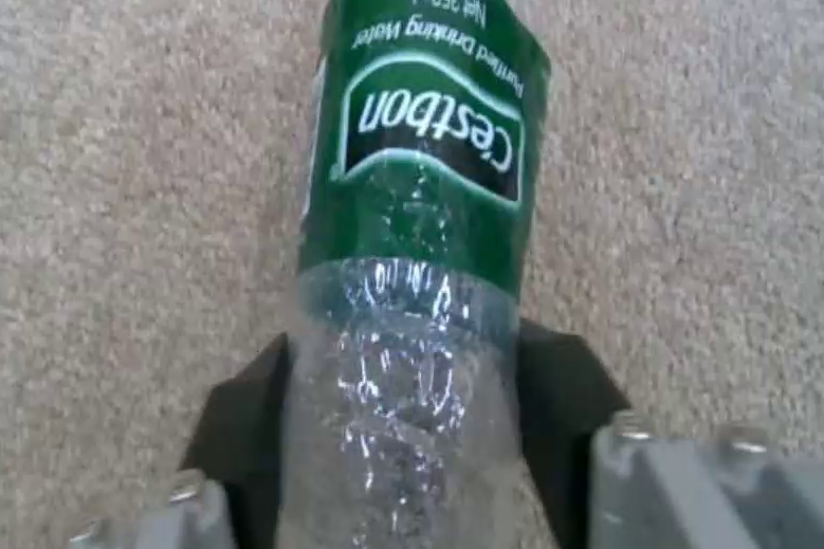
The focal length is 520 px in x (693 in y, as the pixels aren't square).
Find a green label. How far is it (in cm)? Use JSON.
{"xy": [433, 76], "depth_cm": 9.9}
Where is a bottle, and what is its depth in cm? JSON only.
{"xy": [401, 452], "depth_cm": 9.1}
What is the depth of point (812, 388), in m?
0.157
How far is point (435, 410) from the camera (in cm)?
9.2
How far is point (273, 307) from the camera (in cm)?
15.6
